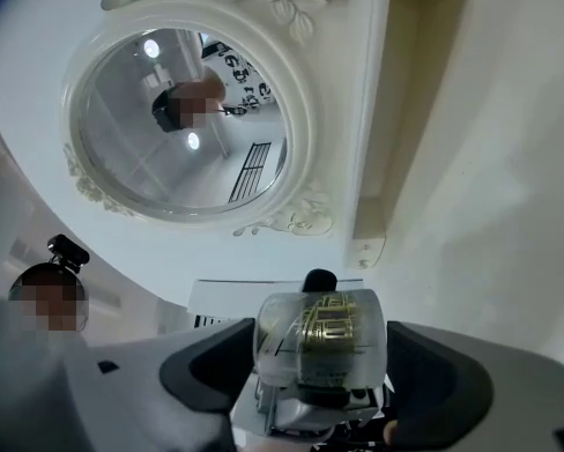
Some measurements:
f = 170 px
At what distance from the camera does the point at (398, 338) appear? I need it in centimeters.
7.2

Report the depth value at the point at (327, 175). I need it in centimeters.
33.7

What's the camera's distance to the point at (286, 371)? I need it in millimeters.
85

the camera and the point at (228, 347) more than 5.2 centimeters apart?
yes

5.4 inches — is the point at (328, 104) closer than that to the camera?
no

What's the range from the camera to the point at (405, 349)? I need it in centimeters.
6.5

